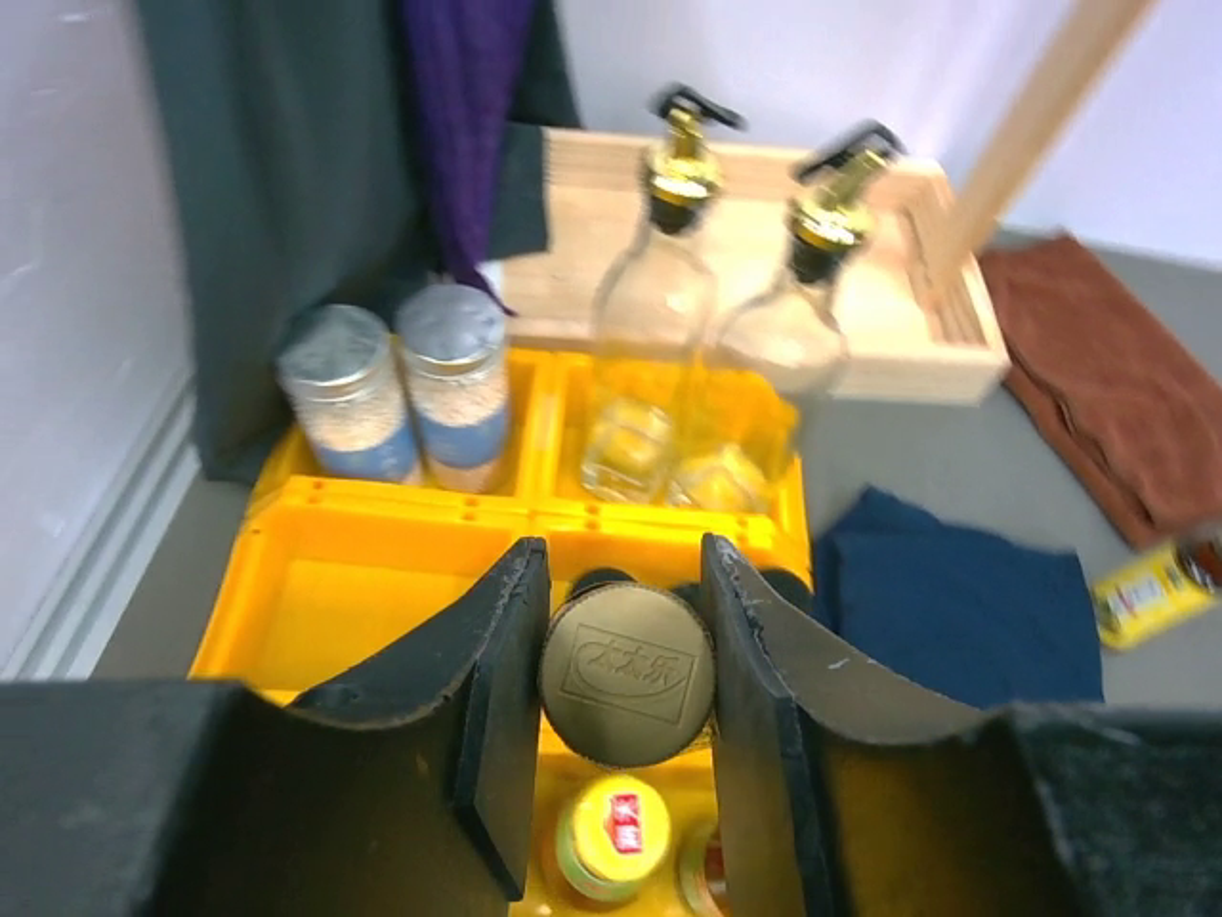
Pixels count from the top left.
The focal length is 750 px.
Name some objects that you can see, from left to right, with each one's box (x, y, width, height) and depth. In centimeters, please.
1. dark green hanging cloth: [137, 0, 442, 483], 29.4 cm
2. yellow plastic organizer tray: [191, 476, 525, 441], 47.5 cm
3. yellow plastic organizer tray: [248, 350, 562, 227], 47.5 cm
4. glass jar: [277, 304, 145, 179], 37.8 cm
5. glass jar: [395, 285, 115, 208], 39.6 cm
6. purple cloth: [401, 0, 134, 292], 41.7 cm
7. wooden tray: [502, 130, 506, 273], 56.6 cm
8. yellow lidded jar: [556, 776, 114, 128], 24.4 cm
9. glass oil dispenser bottle: [580, 86, 163, 416], 36.3 cm
10. glass oil dispenser bottle: [666, 122, 235, 390], 36.5 cm
11. glass jar: [678, 820, 51, 97], 36.9 cm
12. navy blue folded cloth: [811, 487, 293, 222], 47.2 cm
13. brown folded cloth: [980, 237, 242, 311], 59.9 cm
14. glass jar: [1090, 523, 132, 127], 43.2 cm

